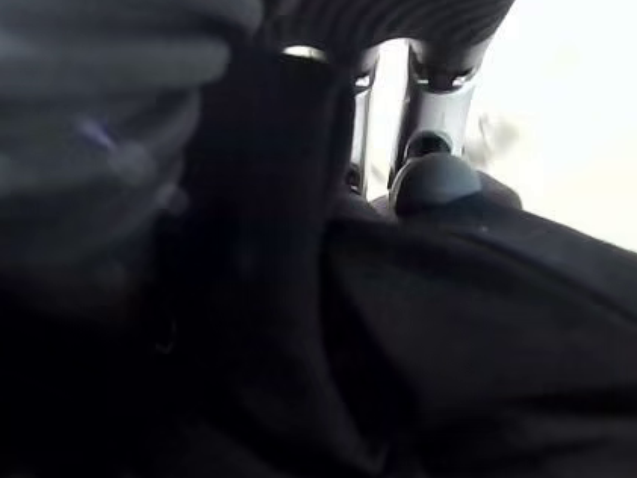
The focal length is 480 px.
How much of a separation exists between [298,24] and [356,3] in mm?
10

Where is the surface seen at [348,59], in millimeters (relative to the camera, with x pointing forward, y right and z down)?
(94, 5, -32)

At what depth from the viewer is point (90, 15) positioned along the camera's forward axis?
4.6 cm

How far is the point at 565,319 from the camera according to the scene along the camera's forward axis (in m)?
0.087

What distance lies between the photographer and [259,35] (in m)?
0.085

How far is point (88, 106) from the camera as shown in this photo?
53 mm

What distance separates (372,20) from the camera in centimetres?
8.8

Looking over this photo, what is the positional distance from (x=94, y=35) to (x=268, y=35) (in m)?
0.044

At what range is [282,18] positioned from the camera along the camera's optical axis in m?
0.088

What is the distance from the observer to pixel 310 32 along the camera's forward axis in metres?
0.089

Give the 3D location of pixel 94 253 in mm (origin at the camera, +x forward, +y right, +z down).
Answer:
(66, -32, 2)

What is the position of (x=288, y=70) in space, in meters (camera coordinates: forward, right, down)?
(0.088, -0.006, -0.029)

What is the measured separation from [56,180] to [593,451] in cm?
9.3

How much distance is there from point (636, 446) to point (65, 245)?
0.097 meters

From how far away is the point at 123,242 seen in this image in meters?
0.069

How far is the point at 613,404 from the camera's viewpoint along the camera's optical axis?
0.084 m
